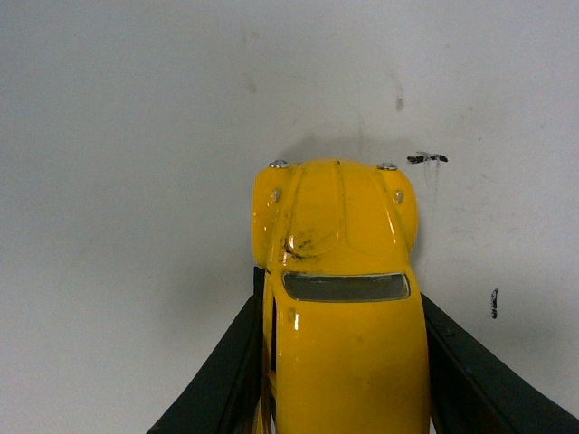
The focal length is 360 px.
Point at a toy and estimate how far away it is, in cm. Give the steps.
Position in the image: (343, 298)
Endpoints: (263, 298), (420, 295)
Apparent size = sqrt((420 - 263)^2 + (298 - 295)^2) = 157 px
Actual size ≈ 3.6 cm
Distance from the camera = focal length * actual size / apparent size = 360 * 3.6 / 157 = 8.3 cm
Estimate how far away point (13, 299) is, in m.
0.11
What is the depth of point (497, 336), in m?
0.12
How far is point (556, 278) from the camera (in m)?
0.12
